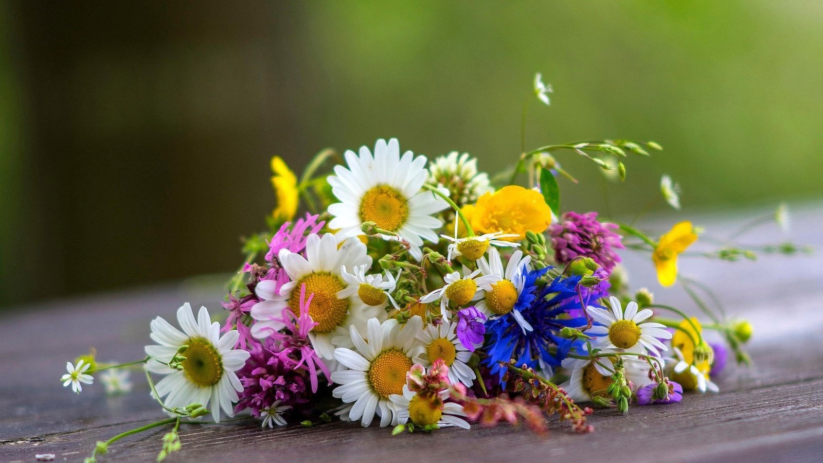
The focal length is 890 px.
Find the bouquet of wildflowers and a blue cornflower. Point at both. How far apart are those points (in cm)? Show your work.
Bouquet of wildflowers: pixel (438, 301), depth: about 31.1 cm
Blue cornflower: pixel (539, 324), depth: about 31.6 cm
Difference in the image plane: about 3.7 cm
Depth difference = 31.6 - 31.1 = 0.5 cm
Total distance = sqrt(difference in the image plane^2 + depth difference^2) = sqrt(3.7^2 + 0.5^2) = 3.7 cm
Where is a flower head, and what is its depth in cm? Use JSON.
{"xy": [385, 196], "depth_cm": 32.4}
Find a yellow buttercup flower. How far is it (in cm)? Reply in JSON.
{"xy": [511, 212], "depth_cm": 32.5}
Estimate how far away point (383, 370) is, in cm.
30.7
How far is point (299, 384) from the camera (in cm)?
31.6
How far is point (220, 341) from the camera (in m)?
0.306
